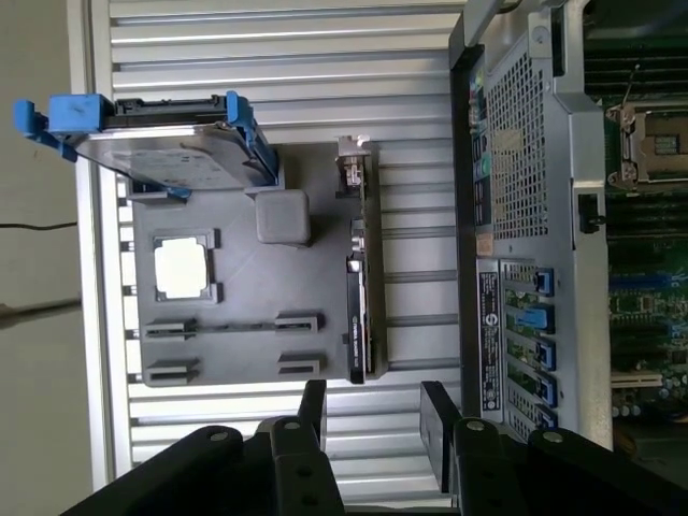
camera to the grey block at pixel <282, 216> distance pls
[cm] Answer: 23.3
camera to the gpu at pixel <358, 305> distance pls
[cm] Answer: 29.9
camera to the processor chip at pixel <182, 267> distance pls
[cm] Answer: 35.5
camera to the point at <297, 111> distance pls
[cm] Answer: 37.6
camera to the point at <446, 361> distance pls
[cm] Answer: 38.0
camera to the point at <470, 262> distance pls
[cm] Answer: 36.0
